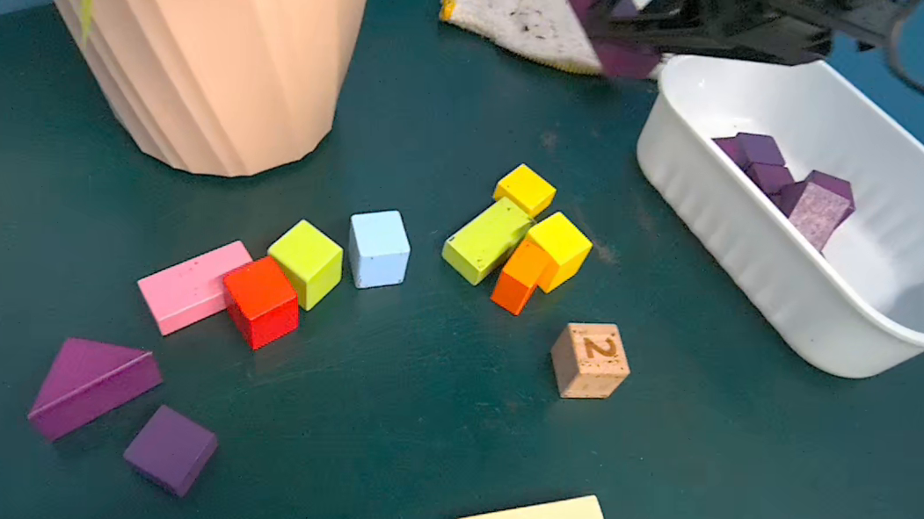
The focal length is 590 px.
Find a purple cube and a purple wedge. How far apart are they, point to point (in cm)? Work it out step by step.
Purple cube: at (170, 449), depth ≈ 27.3 cm
Purple wedge: at (90, 385), depth ≈ 27.2 cm
Gap across the image ≈ 4.5 cm
Depth gap = 27.3 - 27.2 = 0.1 cm
Distance = sqrt(gap across the image^2 + depth gap^2) = sqrt(4.5^2 + 0.1^2) = 4.5 cm
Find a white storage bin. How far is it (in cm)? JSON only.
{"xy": [860, 346], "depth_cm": 34.1}
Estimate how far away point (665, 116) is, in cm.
40.4
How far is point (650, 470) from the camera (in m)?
0.323
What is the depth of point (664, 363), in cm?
36.1
